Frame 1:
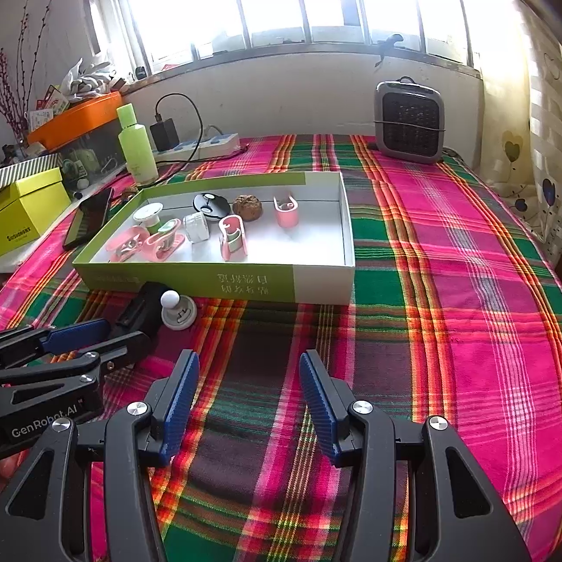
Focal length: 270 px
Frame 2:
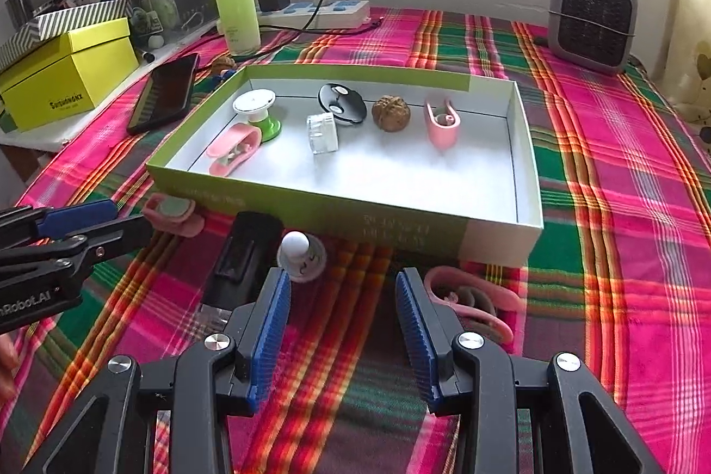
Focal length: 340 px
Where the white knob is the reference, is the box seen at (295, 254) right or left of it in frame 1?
right
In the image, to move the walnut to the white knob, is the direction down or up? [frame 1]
down
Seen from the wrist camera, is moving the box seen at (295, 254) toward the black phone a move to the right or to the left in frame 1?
left
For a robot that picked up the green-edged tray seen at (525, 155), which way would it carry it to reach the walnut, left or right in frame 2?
left
